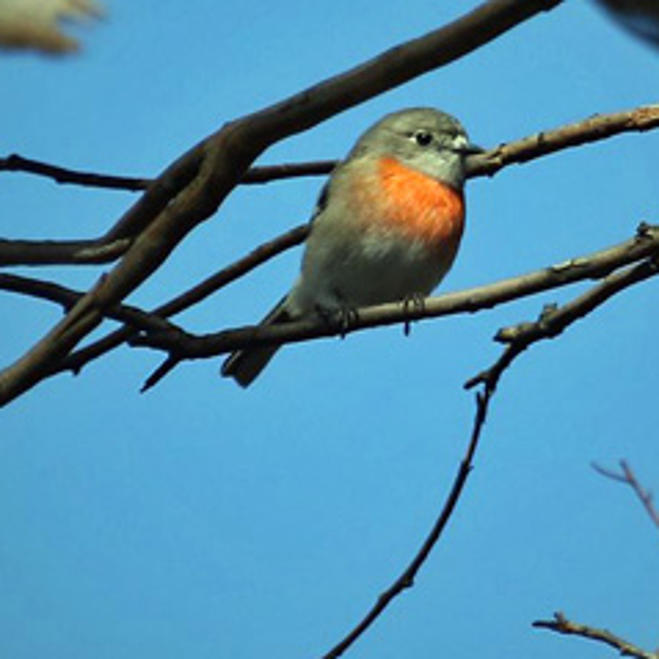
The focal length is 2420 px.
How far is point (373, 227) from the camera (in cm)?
80.4
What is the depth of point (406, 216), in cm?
80.9
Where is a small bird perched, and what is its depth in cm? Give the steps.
Pixel: (379, 224)
Opposite edges: (249, 384), (459, 122)
Size in pixels = √((459 − 249)² + (384 − 122)²) = 336 px
True size ≈ 11.3 cm
Depth = focal length × true size / size in pixels = 2420 × 11.3 / 336 = 81.4 cm
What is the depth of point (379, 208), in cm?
80.6
